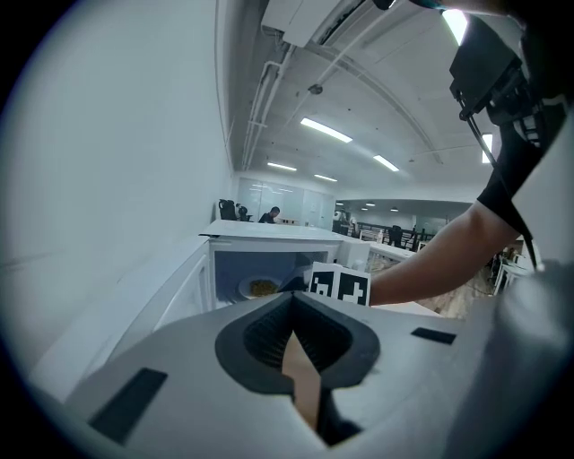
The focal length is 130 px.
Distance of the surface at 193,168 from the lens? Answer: The surface at 193,168 appears at a camera distance of 35.1 inches.
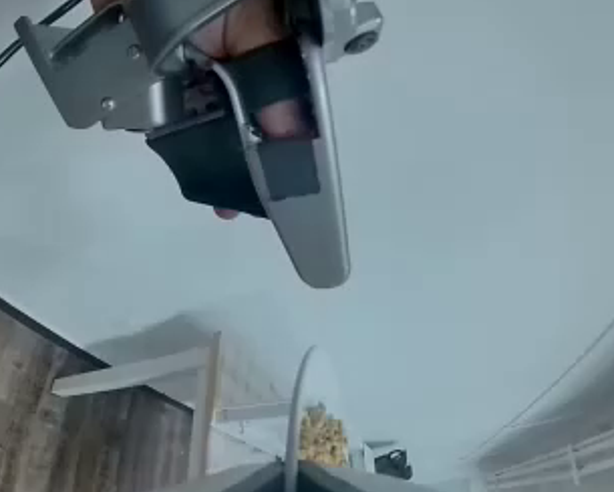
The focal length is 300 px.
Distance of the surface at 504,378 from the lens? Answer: The surface at 504,378 appears at a camera distance of 51.6 inches.
